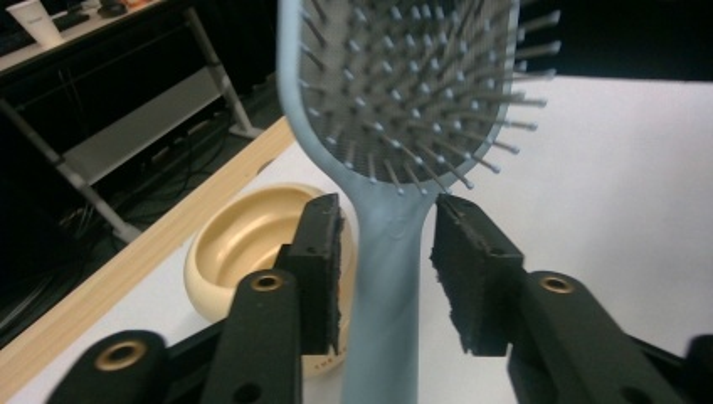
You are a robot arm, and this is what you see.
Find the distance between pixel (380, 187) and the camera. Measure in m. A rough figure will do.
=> Close to 0.09 m.
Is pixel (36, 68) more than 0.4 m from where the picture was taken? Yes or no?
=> yes
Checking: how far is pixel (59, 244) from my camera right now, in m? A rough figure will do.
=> 1.24 m or so.
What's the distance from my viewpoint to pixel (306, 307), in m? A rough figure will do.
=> Somewhere near 0.08 m.
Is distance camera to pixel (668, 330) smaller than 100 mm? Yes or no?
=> no
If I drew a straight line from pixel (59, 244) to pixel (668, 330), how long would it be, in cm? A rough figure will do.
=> approx 158 cm
